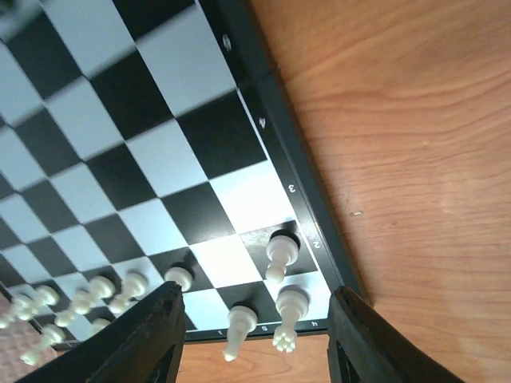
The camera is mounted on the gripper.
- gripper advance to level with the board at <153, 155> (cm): 7.0
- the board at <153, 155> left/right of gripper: left
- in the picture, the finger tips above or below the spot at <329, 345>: above
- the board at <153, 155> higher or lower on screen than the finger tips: higher
